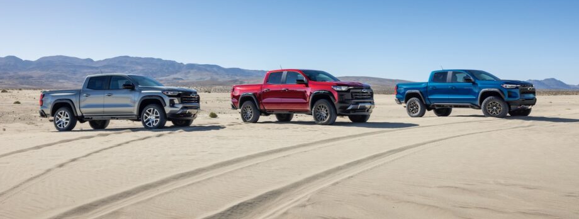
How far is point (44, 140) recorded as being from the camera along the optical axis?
12.2 meters

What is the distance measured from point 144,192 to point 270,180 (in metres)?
1.62

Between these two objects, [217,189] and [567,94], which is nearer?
[217,189]

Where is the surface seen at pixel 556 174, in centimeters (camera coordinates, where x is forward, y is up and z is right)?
(736, -91, 372)

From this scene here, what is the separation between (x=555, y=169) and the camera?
7.79 m

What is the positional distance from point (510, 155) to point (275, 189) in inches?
201

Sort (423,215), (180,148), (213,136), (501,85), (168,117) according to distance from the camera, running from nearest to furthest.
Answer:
(423,215), (180,148), (213,136), (168,117), (501,85)

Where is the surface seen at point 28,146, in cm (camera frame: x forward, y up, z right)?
(1102, -79, -558)

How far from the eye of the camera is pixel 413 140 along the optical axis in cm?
1166

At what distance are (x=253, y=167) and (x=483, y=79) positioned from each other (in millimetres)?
14047

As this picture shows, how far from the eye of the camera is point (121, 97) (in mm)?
15663

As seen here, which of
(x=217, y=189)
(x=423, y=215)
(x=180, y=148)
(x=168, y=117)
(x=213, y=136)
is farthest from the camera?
(x=168, y=117)

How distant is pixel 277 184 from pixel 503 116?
1460cm

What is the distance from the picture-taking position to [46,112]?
16318mm

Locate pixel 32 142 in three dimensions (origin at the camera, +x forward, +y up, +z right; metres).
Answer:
(11.81, -0.76, -5.89)

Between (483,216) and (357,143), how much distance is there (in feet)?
20.3

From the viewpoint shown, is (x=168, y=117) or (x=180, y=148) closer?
(x=180, y=148)

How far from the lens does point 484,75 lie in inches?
786

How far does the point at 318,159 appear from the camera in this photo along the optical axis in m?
8.73

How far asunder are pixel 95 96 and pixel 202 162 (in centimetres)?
875

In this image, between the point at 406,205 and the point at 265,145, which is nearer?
the point at 406,205

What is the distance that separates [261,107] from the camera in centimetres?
1762

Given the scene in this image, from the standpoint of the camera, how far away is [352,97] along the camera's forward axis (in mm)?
16114
